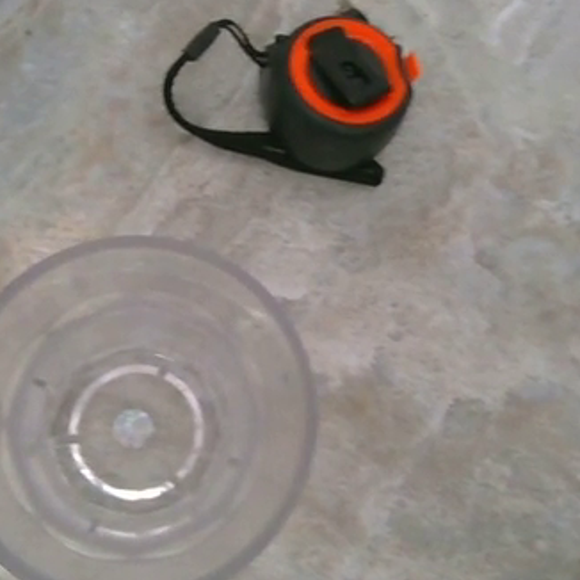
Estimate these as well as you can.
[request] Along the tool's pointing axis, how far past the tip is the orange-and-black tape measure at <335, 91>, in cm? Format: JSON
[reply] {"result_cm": 18.5}
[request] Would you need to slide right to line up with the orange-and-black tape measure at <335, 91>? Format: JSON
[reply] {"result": true}
